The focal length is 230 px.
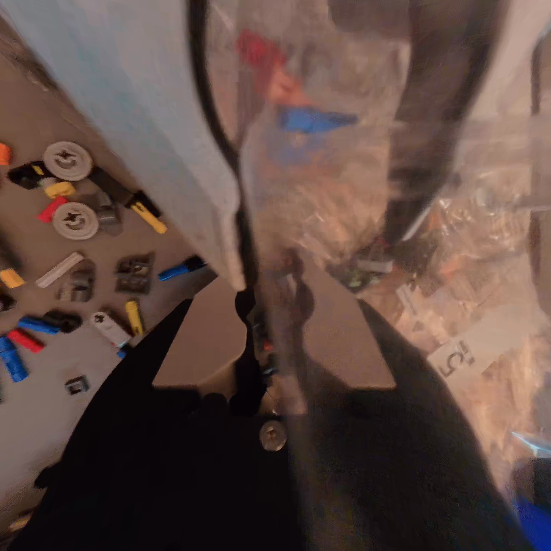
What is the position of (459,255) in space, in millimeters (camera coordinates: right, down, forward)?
(125, -14, 157)

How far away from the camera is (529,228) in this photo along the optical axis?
0.26 meters

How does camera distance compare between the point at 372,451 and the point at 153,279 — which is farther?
the point at 153,279

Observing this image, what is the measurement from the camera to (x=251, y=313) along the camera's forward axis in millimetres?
157

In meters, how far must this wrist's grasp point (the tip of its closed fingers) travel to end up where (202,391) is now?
0.10

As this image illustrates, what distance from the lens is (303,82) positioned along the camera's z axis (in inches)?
5.48

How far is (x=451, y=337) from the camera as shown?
158 mm

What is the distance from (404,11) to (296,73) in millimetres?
116

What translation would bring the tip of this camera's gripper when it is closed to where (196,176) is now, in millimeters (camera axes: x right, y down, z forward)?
(-12, 1, -120)

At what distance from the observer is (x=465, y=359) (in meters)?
0.16

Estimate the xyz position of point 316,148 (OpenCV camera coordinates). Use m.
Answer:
(0.026, -0.081, 0.148)

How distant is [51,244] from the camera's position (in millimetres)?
120

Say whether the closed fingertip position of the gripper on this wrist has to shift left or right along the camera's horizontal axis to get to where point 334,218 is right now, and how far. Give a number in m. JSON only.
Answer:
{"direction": "right", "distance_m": 0.038}

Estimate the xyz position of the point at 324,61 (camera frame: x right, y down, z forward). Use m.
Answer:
(0.030, -0.132, 0.143)

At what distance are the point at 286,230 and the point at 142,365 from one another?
0.10m

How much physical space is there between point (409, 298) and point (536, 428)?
0.520 feet

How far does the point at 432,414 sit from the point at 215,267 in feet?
0.21

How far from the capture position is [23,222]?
116 mm

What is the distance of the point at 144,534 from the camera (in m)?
0.04

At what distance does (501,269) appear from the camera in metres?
0.16

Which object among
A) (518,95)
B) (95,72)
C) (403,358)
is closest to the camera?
(95,72)

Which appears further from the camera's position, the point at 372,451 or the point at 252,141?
the point at 252,141

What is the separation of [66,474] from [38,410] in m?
0.12

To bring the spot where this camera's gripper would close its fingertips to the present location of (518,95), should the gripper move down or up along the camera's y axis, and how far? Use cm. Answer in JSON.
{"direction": "up", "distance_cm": 16.0}

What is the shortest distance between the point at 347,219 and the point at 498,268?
0.11 meters

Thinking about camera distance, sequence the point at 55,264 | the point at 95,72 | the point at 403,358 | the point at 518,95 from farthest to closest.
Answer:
the point at 518,95, the point at 55,264, the point at 403,358, the point at 95,72

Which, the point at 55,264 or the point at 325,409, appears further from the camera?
the point at 55,264
